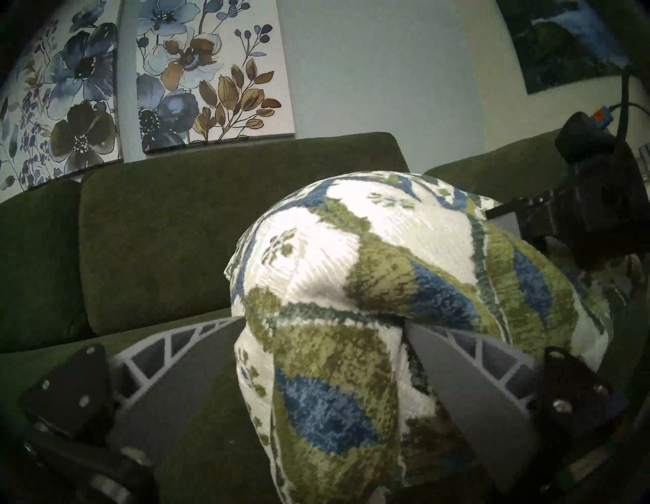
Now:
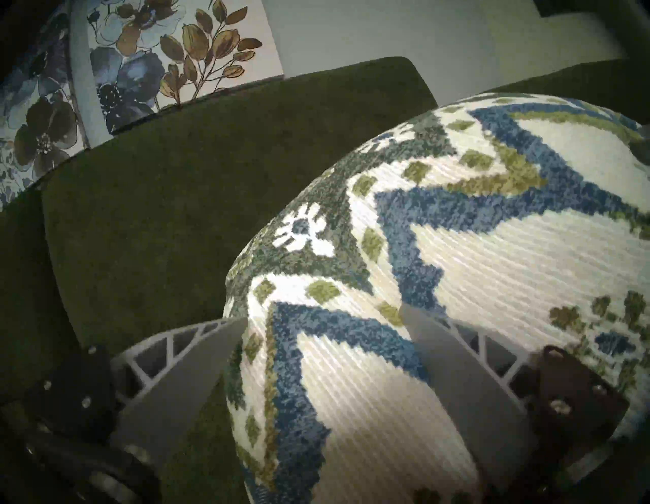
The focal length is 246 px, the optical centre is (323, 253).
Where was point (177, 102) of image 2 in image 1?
[205, 139]
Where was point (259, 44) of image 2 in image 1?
[279, 105]
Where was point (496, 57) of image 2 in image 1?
[480, 134]
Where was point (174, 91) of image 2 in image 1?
[204, 130]
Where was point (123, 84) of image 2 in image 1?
[162, 113]
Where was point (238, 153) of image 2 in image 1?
[250, 187]
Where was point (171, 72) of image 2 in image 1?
[204, 114]
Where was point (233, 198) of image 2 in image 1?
[241, 218]
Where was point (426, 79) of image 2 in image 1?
[412, 150]
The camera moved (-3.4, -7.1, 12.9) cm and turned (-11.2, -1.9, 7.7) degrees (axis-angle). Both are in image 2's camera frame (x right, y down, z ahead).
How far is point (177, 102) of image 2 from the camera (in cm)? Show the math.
Match in image 1: (205, 139)
Lens distortion: too large to triangulate
Depth by eye ~ 70.4 cm
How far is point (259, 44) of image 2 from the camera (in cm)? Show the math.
Match in image 1: (279, 105)
Lens distortion: too large to triangulate
Depth by eye ~ 72.9 cm
